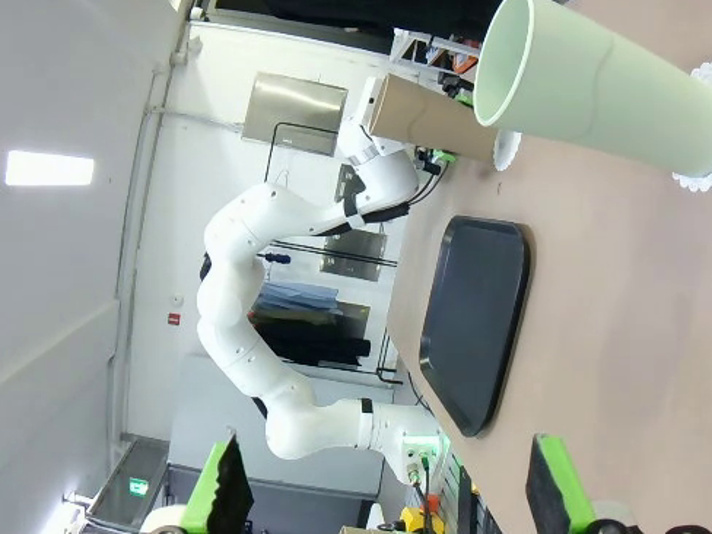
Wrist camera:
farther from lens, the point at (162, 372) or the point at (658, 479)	The point at (162, 372).
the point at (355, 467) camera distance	4.67 m.
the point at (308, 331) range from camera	4.29 m.
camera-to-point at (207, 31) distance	4.28 m.
